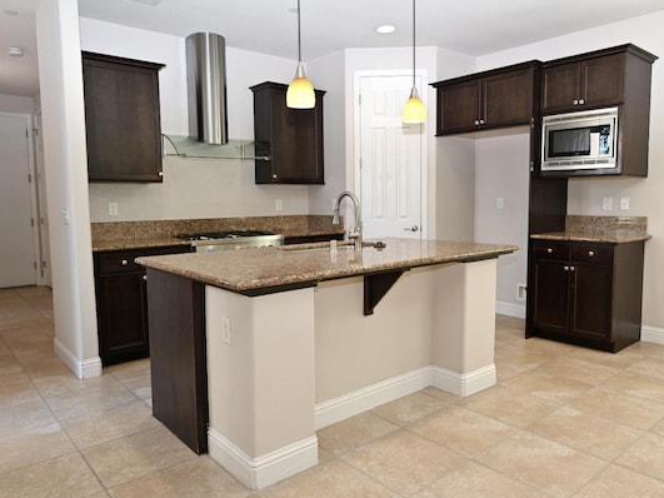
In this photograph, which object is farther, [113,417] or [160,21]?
[160,21]

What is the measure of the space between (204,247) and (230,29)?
1.97 m

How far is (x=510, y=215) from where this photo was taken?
5.22 m

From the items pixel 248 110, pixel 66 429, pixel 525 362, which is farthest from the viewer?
pixel 248 110

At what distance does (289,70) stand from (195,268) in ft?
12.3

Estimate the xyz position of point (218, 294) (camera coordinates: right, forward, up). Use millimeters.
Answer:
(-523, 2361, -210)

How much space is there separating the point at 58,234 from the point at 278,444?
2686 millimetres

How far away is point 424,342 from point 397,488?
50.1 inches

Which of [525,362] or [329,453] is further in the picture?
[525,362]

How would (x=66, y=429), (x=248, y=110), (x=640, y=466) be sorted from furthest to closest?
(x=248, y=110)
(x=66, y=429)
(x=640, y=466)

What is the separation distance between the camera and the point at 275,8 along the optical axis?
13.2 ft

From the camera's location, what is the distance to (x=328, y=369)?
2.84 m

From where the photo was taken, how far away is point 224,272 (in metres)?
2.26

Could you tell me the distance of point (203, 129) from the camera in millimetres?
4622

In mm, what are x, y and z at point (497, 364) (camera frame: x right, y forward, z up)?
(1250, 3802, -874)

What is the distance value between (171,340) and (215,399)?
0.41 meters

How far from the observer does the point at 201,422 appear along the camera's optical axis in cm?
253

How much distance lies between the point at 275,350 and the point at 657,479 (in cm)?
179

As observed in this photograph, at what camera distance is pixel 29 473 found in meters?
2.41

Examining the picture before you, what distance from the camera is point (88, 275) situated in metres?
3.69

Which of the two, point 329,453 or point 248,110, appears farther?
point 248,110

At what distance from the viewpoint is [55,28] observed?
354 cm

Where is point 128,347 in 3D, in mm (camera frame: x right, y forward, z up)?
(-1568, 3977, -756)
